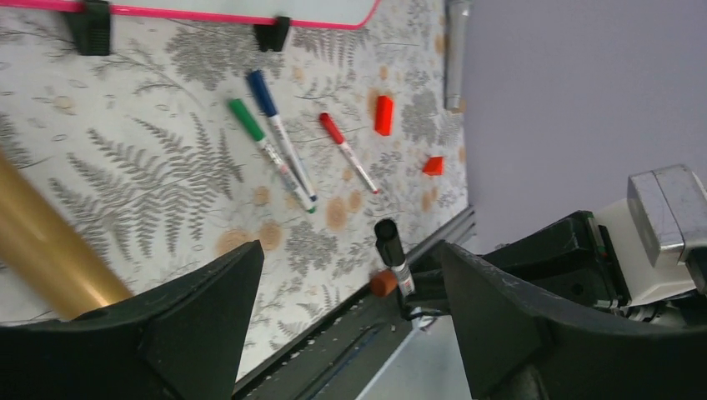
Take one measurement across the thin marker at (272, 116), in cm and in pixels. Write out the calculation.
Real size: about 13.0 cm
Opposite edges: (252, 71), (308, 194)
Apparent size = sqrt((308 - 252)^2 + (194 - 71)^2) = 135 px
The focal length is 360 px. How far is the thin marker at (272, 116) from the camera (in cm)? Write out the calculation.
Depth = focal length * real size / apparent size = 360 * 13.0 / 135 = 34.7 cm
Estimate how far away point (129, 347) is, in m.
0.06
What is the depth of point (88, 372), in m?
0.06
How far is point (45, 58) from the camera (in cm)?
20.4
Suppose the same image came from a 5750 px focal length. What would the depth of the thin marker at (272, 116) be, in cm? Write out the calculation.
Depth = focal length * real size / apparent size = 5750 * 13.0 / 135 = 553.7 cm
